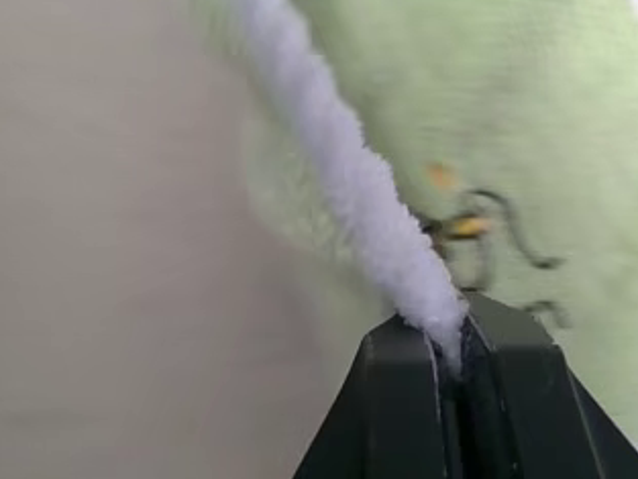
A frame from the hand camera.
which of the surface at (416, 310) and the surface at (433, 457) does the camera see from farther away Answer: The surface at (416, 310).
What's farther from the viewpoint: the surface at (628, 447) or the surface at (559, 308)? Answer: The surface at (559, 308).
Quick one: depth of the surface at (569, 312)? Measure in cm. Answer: Approximately 21.2 centimeters.
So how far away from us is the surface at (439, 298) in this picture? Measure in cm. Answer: Approximately 8.5 centimeters.
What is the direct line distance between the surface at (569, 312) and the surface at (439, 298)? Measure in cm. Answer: Approximately 13.9 centimeters.
